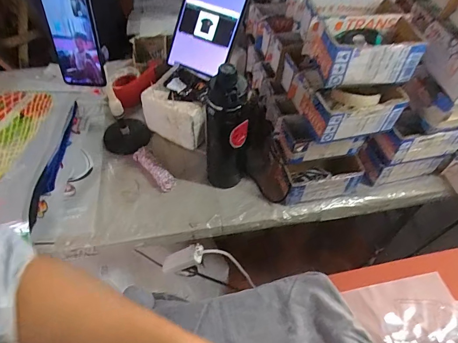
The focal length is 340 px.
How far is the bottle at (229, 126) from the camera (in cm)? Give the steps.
Edge pixels: (227, 63), (227, 188)
True size: about 23.9 cm
Size in pixels = 188 - 63 = 125 px
Distance = focal length * true size / size in pixels = 340 * 23.9 / 125 = 65.0 cm
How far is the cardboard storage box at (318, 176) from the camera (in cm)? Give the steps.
Edge pixels: (290, 184), (364, 171)
True size: about 15.8 cm
Size in pixels = sqrt((364 - 290)^2 + (184 - 171)^2) = 75 px
Distance = focal length * true size / size in pixels = 340 * 15.8 / 75 = 71.6 cm
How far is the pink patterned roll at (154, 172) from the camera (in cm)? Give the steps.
Edge pixels: (137, 150), (171, 188)
True size: about 11.3 cm
Size in pixels = sqrt((171 - 137)^2 + (188 - 150)^2) = 51 px
Distance = focal length * true size / size in pixels = 340 * 11.3 / 51 = 75.3 cm
